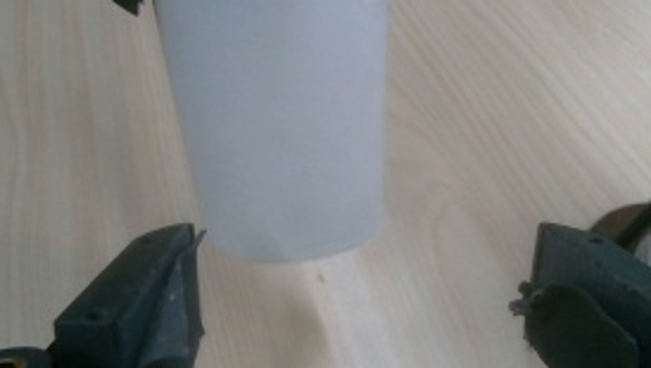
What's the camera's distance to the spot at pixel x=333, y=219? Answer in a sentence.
It's about 135 mm away.

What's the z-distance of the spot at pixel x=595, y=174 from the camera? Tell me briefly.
265 mm or so.

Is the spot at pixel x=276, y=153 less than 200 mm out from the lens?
yes

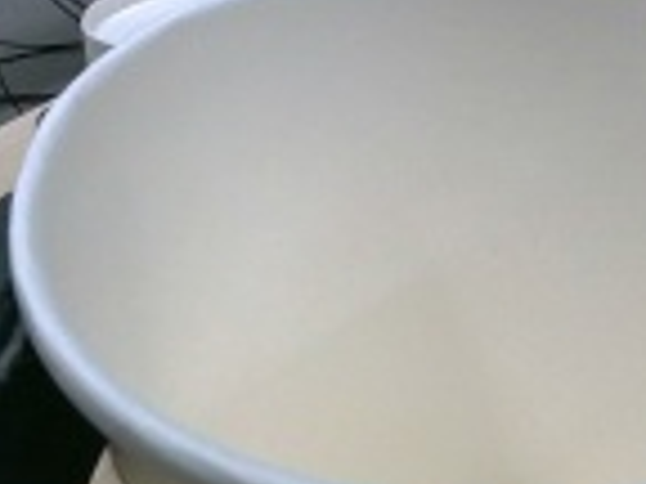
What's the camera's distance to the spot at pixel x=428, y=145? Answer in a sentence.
It's about 105 mm away.

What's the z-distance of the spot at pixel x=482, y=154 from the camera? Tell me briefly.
103 mm or so.

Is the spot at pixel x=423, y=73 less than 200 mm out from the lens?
yes

